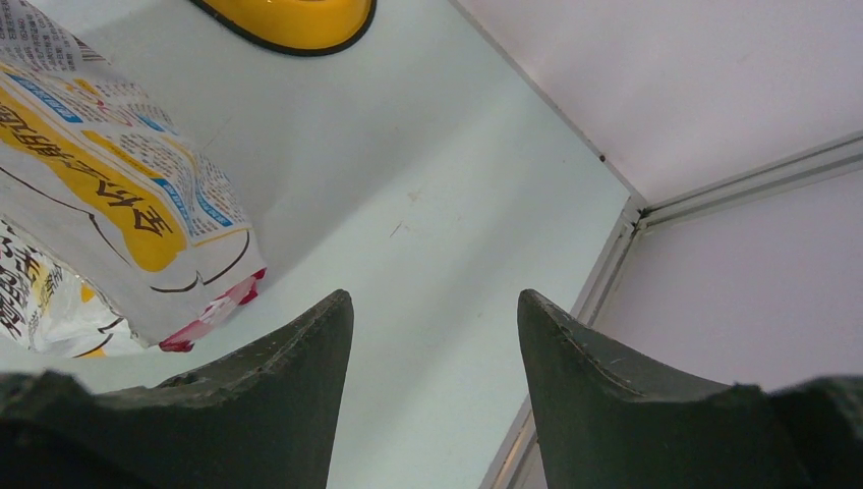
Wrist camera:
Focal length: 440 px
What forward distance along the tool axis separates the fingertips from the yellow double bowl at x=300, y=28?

40.4 centimeters.

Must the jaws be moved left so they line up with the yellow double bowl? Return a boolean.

True

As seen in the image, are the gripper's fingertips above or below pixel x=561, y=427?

Above.

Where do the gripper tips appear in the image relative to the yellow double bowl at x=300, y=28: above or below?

Below.

